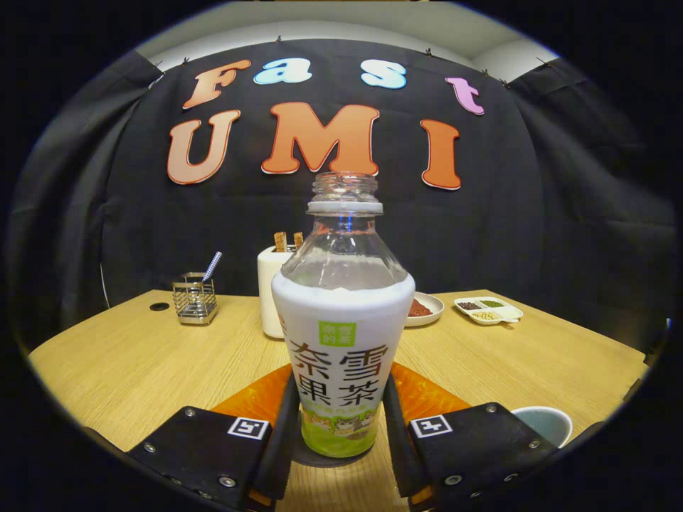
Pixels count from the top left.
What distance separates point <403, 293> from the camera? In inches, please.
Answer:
3.2 in
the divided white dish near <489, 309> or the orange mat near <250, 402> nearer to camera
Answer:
the orange mat
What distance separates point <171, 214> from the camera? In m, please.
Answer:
0.583 m
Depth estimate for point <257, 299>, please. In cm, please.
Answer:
54.9 cm
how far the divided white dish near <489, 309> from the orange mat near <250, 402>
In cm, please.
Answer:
56.4 cm
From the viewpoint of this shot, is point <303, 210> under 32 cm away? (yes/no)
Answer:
no
